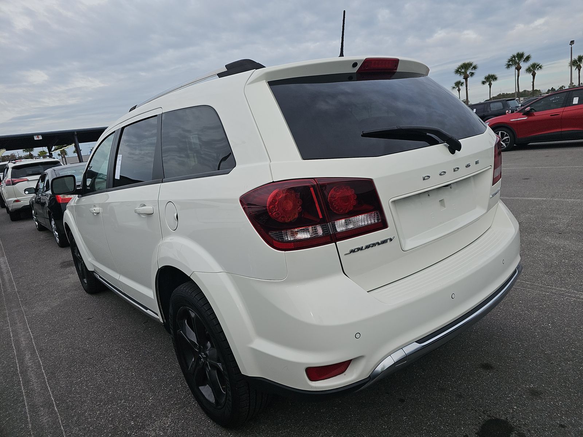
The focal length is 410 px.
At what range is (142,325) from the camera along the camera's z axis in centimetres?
367

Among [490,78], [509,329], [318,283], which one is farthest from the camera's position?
[490,78]

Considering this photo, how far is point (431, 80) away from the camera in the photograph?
8.11 feet

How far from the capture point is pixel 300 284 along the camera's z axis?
5.34 feet

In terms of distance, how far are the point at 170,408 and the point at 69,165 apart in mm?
7237

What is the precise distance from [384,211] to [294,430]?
4.11 feet

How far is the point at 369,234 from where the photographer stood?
1.71 meters

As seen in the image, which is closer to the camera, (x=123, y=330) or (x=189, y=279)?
(x=189, y=279)

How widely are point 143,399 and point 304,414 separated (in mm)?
1031

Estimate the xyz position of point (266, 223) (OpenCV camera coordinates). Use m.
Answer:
(-0.10, 0.02, 1.65)

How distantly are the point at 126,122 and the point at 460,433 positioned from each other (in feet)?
9.38

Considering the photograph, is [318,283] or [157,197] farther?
[157,197]

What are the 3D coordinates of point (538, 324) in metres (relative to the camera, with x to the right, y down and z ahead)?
(1.69, 0.72, 2.82)

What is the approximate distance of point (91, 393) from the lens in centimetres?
270

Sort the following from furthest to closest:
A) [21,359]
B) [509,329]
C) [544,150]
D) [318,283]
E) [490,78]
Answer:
[490,78] → [544,150] → [21,359] → [509,329] → [318,283]

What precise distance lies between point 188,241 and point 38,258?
6228 millimetres

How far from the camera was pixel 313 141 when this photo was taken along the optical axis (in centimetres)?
176

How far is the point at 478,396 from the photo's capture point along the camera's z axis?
2.22 metres

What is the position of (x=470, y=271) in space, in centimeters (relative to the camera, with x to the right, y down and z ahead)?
(86, 25, 198)

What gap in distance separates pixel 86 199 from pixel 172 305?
6.24 feet

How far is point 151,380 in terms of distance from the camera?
2764mm

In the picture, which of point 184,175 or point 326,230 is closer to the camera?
point 326,230

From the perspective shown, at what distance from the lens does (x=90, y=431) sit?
2.33 m
